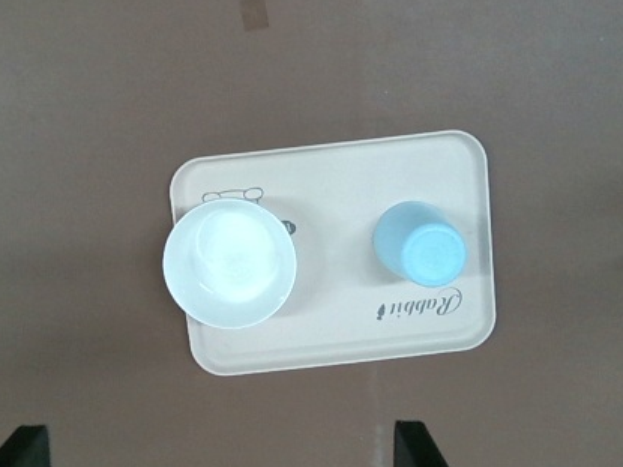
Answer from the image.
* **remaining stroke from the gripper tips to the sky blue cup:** 32cm.
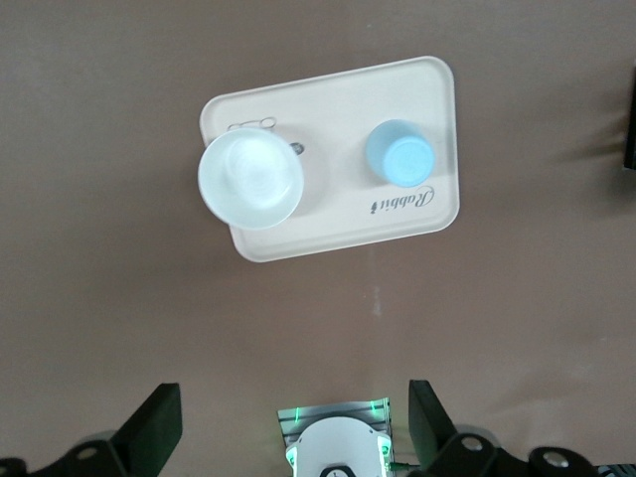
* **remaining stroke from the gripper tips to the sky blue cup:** 25cm.
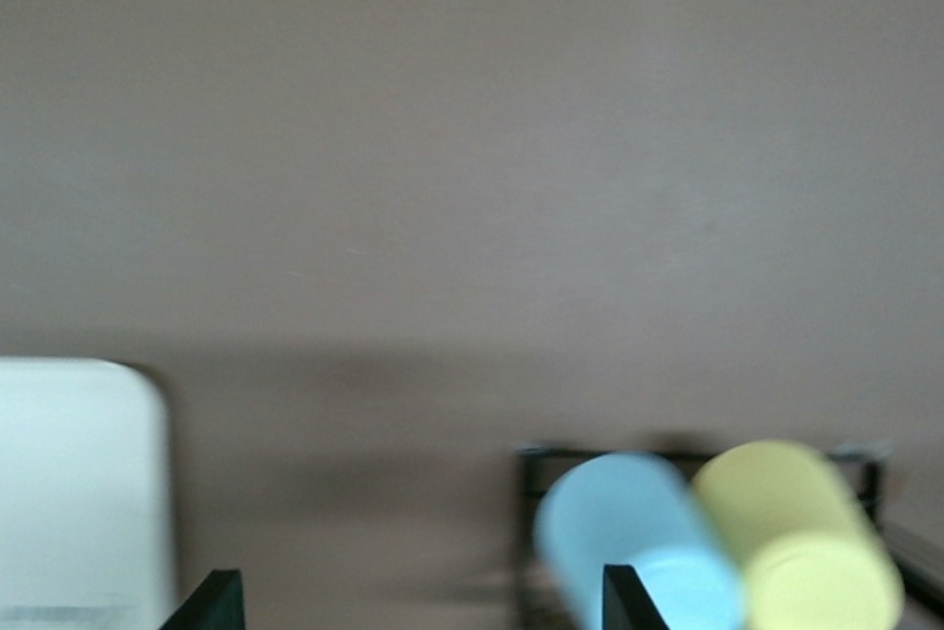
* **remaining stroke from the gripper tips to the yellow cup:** 6cm.
